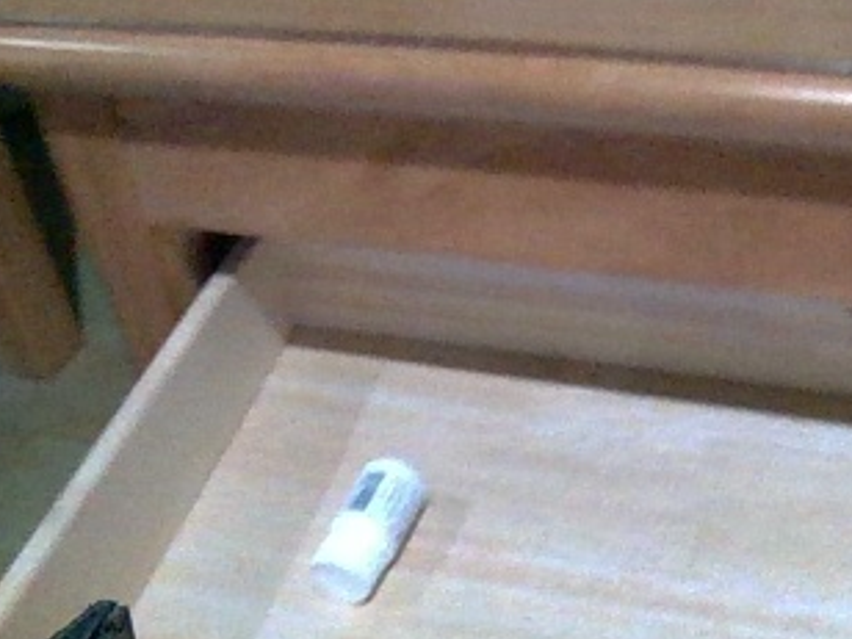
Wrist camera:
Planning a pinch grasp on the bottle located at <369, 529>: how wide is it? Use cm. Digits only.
3
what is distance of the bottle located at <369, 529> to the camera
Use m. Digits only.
0.45
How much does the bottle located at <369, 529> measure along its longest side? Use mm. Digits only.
62
